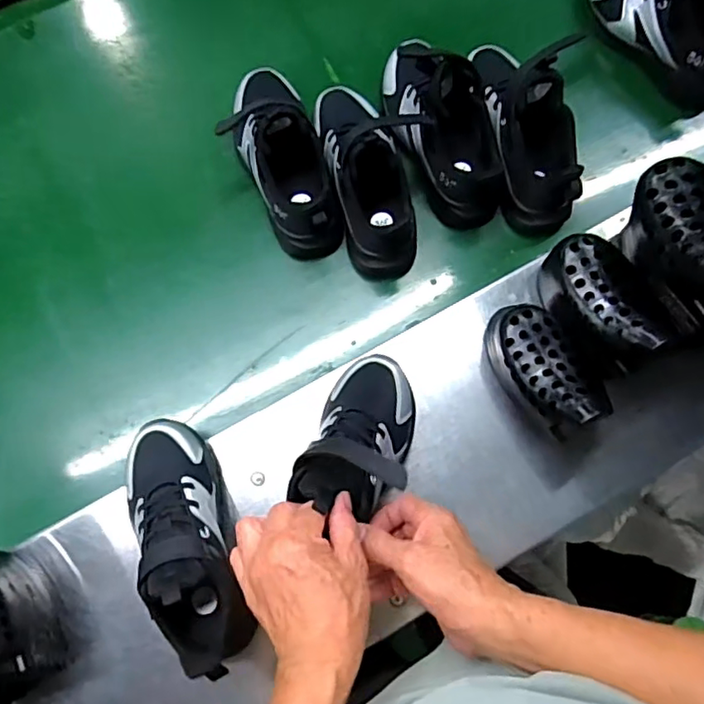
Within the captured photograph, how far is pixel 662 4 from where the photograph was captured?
604 mm

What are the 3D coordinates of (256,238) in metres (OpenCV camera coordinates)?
(-0.106, -0.125, 0.643)

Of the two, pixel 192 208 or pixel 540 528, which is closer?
pixel 540 528

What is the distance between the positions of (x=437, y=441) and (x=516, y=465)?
77mm

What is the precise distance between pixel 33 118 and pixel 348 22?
0.374m

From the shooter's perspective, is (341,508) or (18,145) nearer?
(341,508)

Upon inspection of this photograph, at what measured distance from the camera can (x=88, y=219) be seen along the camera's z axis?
62.6 centimetres

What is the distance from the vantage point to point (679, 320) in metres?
0.509

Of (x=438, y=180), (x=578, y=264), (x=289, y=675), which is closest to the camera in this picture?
(x=289, y=675)

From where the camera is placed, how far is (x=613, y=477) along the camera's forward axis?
0.547 m

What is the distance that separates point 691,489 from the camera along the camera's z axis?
1.064 meters

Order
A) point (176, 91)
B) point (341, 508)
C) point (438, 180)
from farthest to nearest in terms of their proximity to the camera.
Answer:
point (176, 91)
point (438, 180)
point (341, 508)

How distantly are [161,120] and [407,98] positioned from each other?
274 mm

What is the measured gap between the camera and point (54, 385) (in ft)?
1.976

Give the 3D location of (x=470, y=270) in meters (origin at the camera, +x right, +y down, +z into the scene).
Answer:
(0.125, -0.086, 0.615)

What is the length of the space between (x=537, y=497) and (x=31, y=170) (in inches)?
24.61

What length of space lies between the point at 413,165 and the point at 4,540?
0.577m

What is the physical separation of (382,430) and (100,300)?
33.6 centimetres

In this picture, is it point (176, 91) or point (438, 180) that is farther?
point (176, 91)

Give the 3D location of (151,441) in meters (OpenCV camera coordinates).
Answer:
(-0.177, 0.079, 0.513)

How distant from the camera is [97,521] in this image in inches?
21.44

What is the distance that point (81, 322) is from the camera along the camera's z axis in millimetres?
610

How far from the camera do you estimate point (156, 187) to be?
2.094ft
